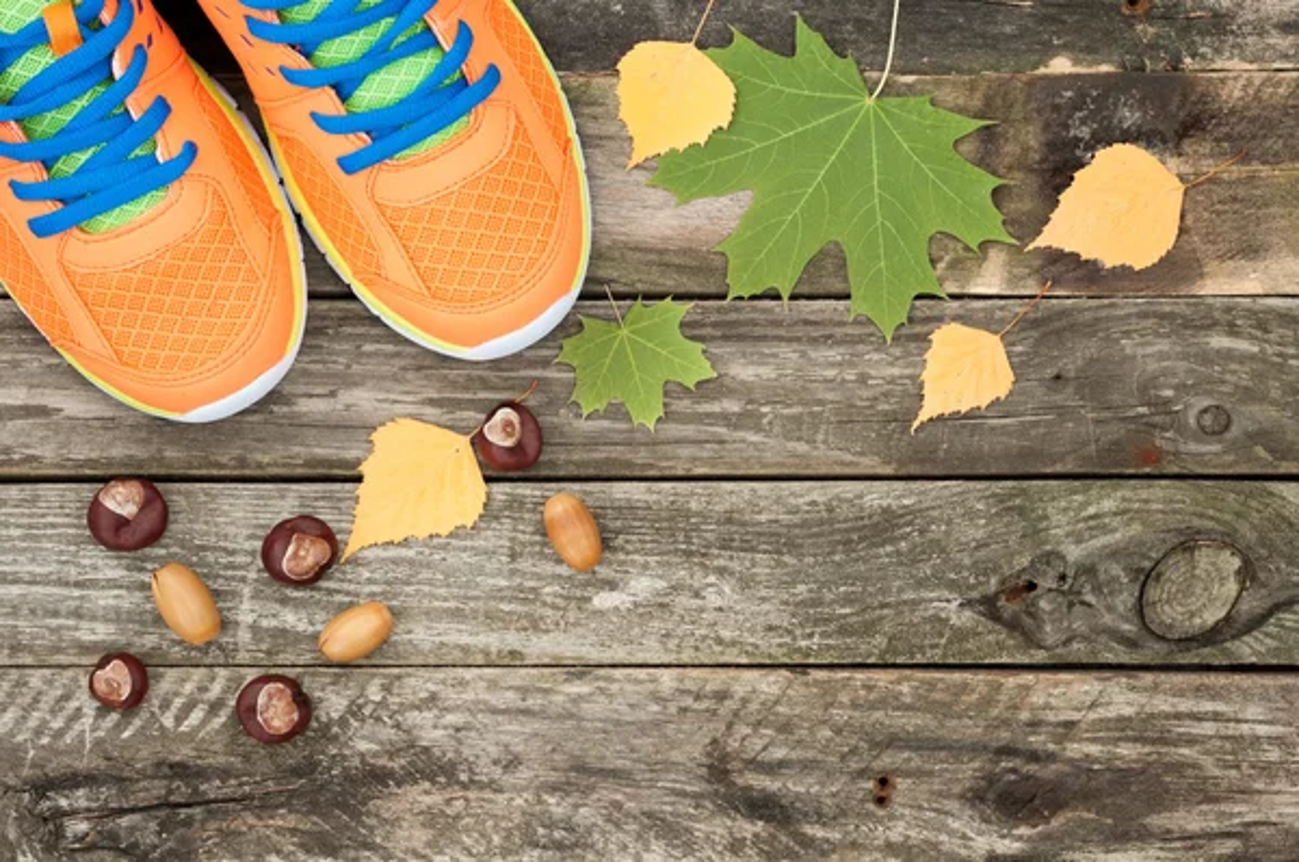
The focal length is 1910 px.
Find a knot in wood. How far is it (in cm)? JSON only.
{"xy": [1193, 590], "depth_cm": 74.9}
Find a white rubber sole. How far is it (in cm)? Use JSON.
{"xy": [486, 347], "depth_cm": 72.7}
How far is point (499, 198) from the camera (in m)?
0.71
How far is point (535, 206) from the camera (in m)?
0.71
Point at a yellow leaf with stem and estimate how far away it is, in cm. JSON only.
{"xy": [1120, 209], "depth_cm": 75.9}
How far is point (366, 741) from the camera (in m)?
0.75
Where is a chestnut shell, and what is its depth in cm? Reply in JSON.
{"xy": [128, 527], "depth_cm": 73.7}
